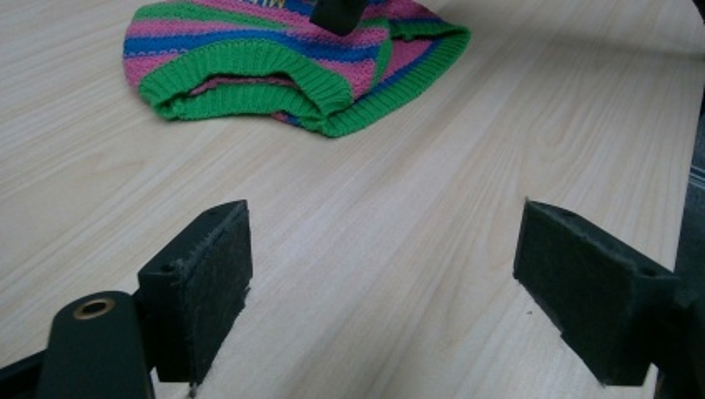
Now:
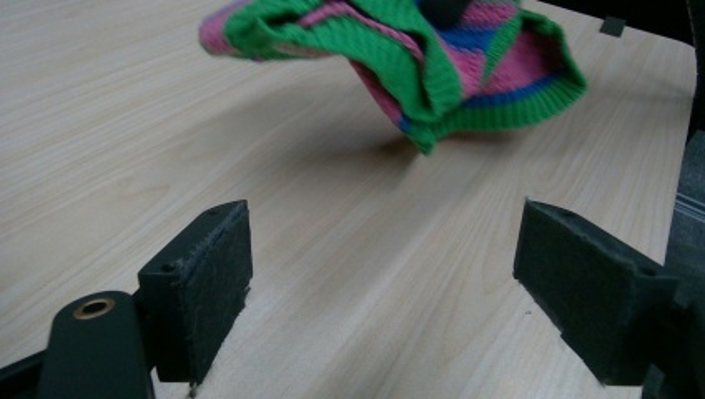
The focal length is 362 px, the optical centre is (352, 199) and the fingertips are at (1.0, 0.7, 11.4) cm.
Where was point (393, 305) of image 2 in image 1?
[391, 284]
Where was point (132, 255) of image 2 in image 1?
[105, 237]
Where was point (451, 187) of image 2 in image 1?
[452, 155]
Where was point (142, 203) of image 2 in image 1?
[115, 181]
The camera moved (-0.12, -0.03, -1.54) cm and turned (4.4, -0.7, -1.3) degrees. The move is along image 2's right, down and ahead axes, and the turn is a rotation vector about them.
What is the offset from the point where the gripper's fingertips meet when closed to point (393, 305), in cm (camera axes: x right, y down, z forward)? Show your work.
In image 1: (391, 284)
Lens distortion: small
Without the rotation = (391, 284) rotated by (-4.4, 0.7, 1.3) degrees = (394, 315)
Parallax in y = 315 − 305 = 10 px
Pixels from centre = 315 − 199 = 116 px
Depth = (focal length × move down − pixels from centre × move ahead) / parallax = (362 × (-0.03) − 116 × (-1.54)) / 10 = (-10.86 − (-178.64)) / 10 = 167.78 / 10 = 16.8 cm
Right of the camera = (x − centre x) × depth / focal length = (393 − 352) × 16.8 / 362 = 1.9 cm
Down from the camera = (y − centre y) × depth / focal length = (305 − 199) × 16.8 / 362 = 4.9 cm
From the fingertips = (right, down, depth) − fingertips = (1.9, 4.9, 16.8) − (1.0, 0.7, 11.4) = (0.9, 4.2, 5.4) cm
If I closed now, would that point be between the fingertips? no
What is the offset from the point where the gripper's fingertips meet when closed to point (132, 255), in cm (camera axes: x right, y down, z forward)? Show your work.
In image 1: (105, 237)
Lens distortion: small
Without the rotation = (105, 237) rotated by (-4.4, 0.7, 1.3) degrees = (108, 259)
Parallax in x = 108 − 132 = -24 px
Pixels from centre = 108 − 352 = -244 px
Depth = (focal length × move right − pixels from centre × move ahead) / parallax = (362 × (-0.12) − (-244) × (-1.54)) / (-24) = (-43.44 − 375.76) / (-24) = -419.2 / (-24) = 17.5 cm
Right of the camera ≈ -10.8 cm
Down from the camera ≈ 2.7 cm
From the fingertips = (right, down, depth) − fingertips = (-10.8, 2.7, 17.5) − (1.0, 0.7, 11.4) = (-11.8, 2.0, 6.1) cm
If I closed now, would that point be between the fingertips? no
